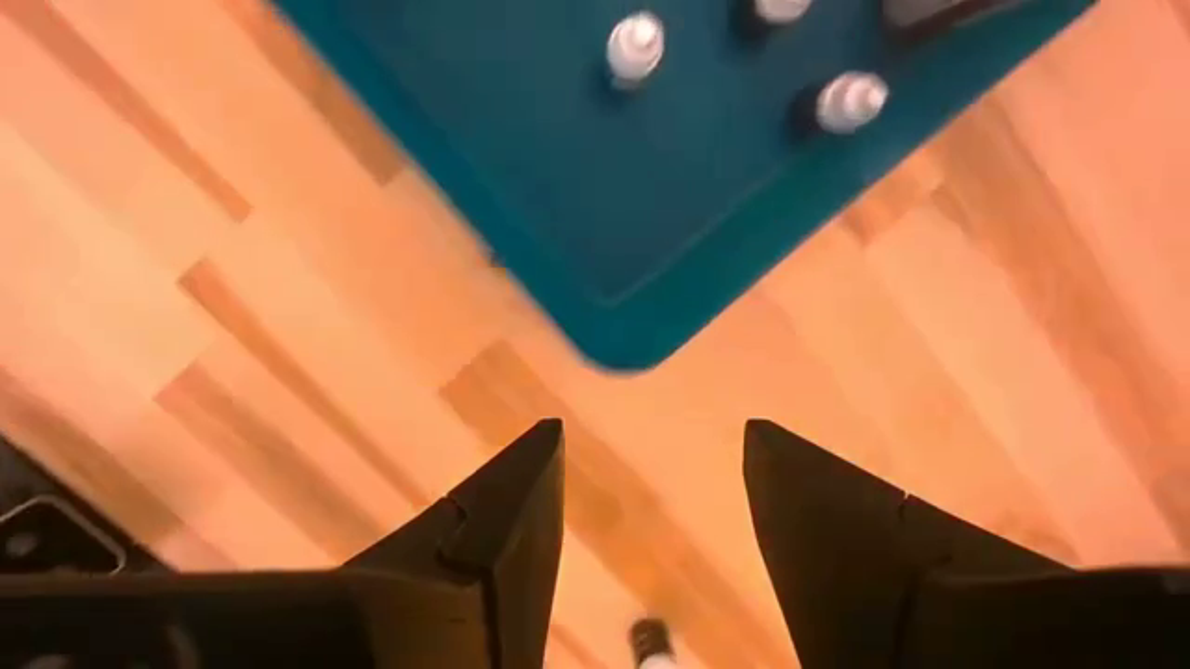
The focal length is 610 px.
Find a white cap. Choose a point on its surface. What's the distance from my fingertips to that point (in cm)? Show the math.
Where the fingertips would meet: pixel (655, 440), depth ≈ 10.9 cm
White cap: pixel (638, 34), depth ≈ 19.3 cm
Forward = object depth - fingertip depth = 19.3 - 10.9 = 8.4 cm
Right of the fingertips ≈ 0.3 cm
Down from the fingertips ≈ -11.6 cm
Straight-line distance = √(forward² + right² + down²) = √(8.4² + 0.3² + (-11.6)²) = 14.3 cm
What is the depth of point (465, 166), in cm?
23.4
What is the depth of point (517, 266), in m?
0.187
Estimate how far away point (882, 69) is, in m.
0.242
